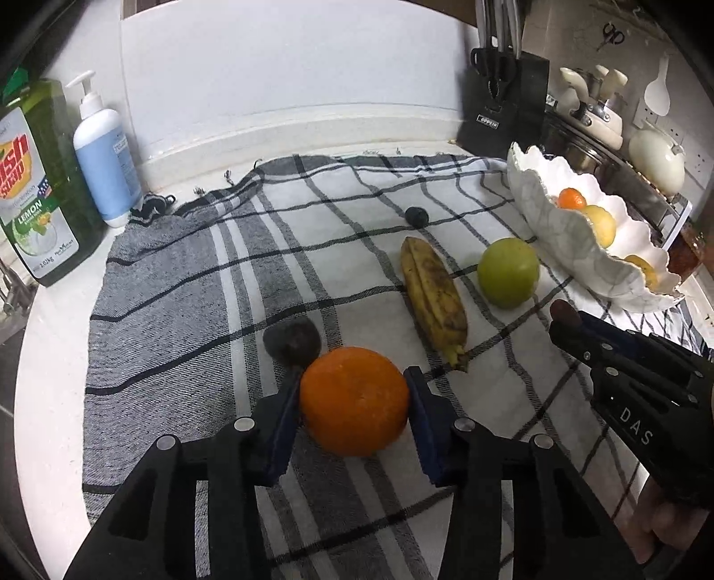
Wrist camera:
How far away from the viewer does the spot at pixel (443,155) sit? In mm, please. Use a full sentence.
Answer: From the lens, the spot at pixel (443,155) is about 333mm away.
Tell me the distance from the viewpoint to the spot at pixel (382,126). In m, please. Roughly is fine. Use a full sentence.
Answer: The spot at pixel (382,126) lies at roughly 0.35m from the camera.
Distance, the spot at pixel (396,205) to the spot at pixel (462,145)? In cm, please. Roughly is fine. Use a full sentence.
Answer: The vector from the spot at pixel (396,205) to the spot at pixel (462,145) has a length of 29cm.
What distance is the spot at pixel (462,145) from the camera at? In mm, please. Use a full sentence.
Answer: In camera coordinates, the spot at pixel (462,145) has a depth of 404mm.
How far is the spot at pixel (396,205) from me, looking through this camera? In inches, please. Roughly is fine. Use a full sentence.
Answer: From the lens, the spot at pixel (396,205) is about 10in away.
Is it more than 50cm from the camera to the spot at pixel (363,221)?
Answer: Nope
